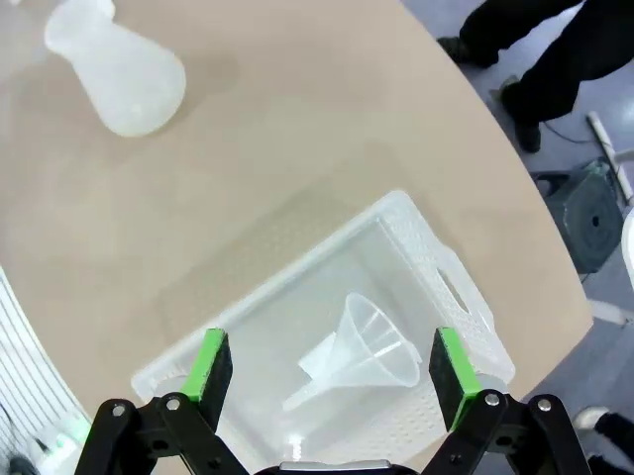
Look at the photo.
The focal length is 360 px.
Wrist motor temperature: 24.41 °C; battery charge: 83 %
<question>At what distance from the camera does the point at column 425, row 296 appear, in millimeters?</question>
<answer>I'd say 361 mm.</answer>
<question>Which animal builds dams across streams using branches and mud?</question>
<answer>The beaver</answer>
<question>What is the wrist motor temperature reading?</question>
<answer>24.41 °C</answer>
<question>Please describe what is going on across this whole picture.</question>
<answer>A black gripper is held over a light tan table, where a white plastic basket contains a translucent funnel. A pale, curvy container sits elsewhere on the table. Beyond the table's edge, the legs of someone in dark trousers can be seen on a grey floor.</answer>
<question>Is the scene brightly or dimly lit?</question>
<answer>The scene is brightly lit, with some pale areas looking washed out.</answer>
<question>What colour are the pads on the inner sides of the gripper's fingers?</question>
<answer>The pads are bright green.</answer>
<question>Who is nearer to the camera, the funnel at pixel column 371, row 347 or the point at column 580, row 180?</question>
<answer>The nearer one is the funnel at pixel column 371, row 347.</answer>
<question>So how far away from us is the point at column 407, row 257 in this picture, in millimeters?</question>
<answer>The camera is 359 mm from the point at column 407, row 257.</answer>
